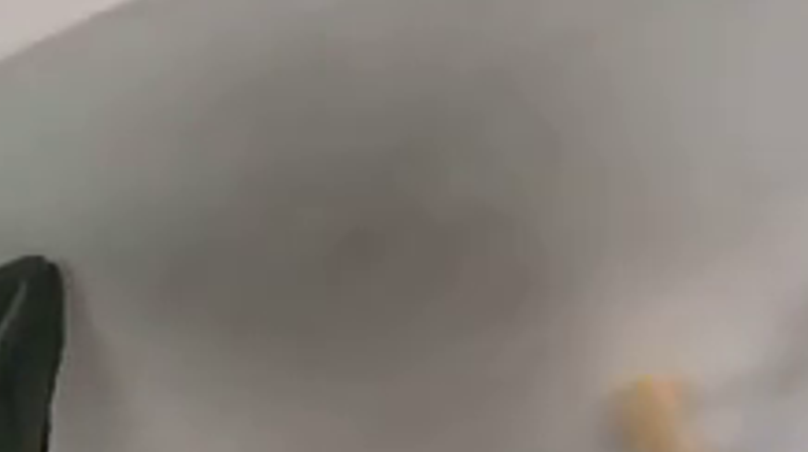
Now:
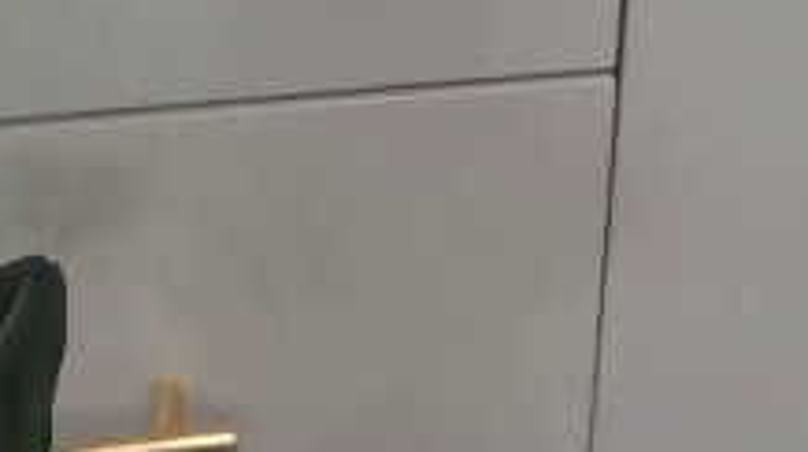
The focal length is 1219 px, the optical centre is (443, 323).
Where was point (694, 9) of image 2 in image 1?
out of view
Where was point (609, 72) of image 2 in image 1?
out of view
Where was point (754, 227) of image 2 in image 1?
out of view
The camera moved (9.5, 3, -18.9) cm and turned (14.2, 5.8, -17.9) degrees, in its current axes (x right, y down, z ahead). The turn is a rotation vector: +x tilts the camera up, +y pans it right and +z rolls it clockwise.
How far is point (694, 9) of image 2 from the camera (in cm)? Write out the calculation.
Same point in image 1: out of view, so can't triangulate
Depth by eye ≈ 36.0 cm
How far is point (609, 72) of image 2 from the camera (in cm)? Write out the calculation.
Same point in image 1: out of view, so can't triangulate
Depth by eye ≈ 37.3 cm
